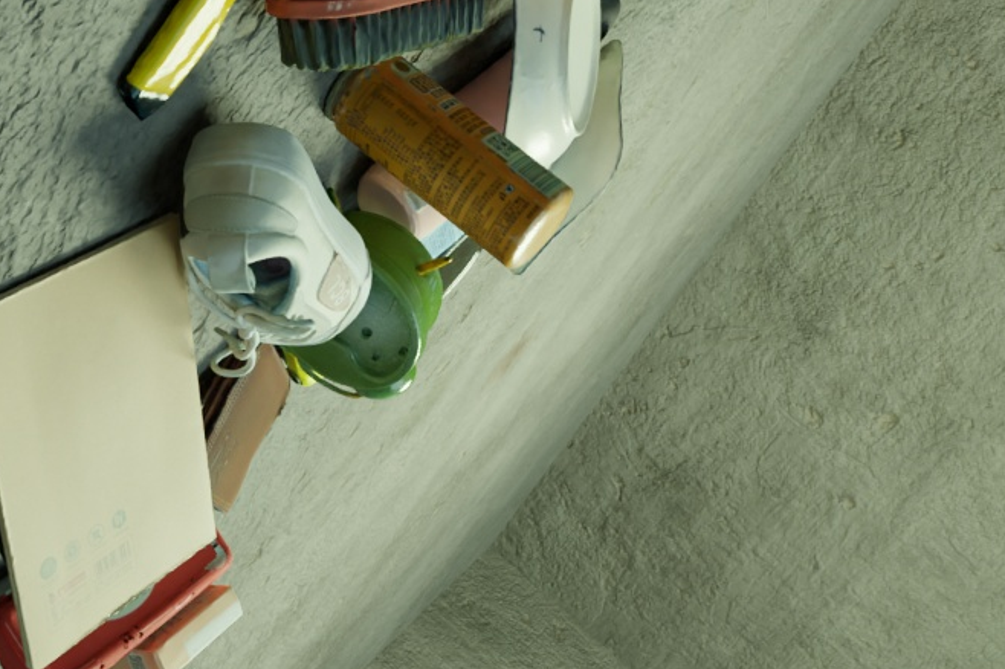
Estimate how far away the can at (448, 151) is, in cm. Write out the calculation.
Edges: (342, 73), (551, 237)
Actual size ≈ 15.3 cm
Apparent size = √((551 − 342)² + (237 − 73)²) = 266 px
Focal length ≈ 1400 px
Distance from the camera = focal length × actual size ÷ apparent size = 1400 × 15.3 ÷ 266 = 80.5 cm
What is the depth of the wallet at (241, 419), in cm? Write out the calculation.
Edges: (283, 362), (212, 500)
Actual size ≈ 11.1 cm
Apparent size = √((283 − 212)² + (500 − 362)²) = 155 px
Distance from the camera = focal length × actual size ÷ apparent size = 1400 × 11.1 ÷ 155 = 100.3 cm
